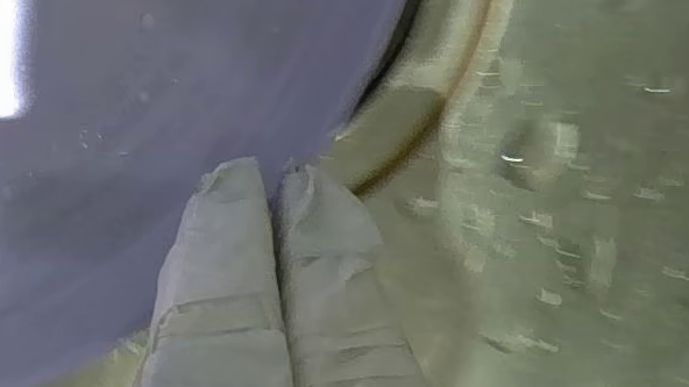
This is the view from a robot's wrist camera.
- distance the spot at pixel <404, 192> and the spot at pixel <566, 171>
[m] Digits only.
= 0.040
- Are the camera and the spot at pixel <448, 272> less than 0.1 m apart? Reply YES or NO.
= NO
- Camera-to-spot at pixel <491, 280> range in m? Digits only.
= 0.189
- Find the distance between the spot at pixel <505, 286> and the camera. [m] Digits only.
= 0.191
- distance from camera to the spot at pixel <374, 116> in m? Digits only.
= 0.168
